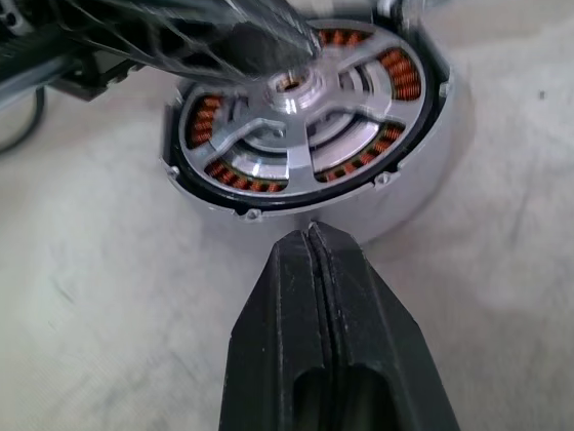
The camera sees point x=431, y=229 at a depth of 10cm.
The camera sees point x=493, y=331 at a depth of 8cm.
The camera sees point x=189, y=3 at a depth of 8cm.
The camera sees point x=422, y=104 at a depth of 10cm.
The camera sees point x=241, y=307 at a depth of 10cm.
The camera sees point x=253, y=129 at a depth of 11cm.
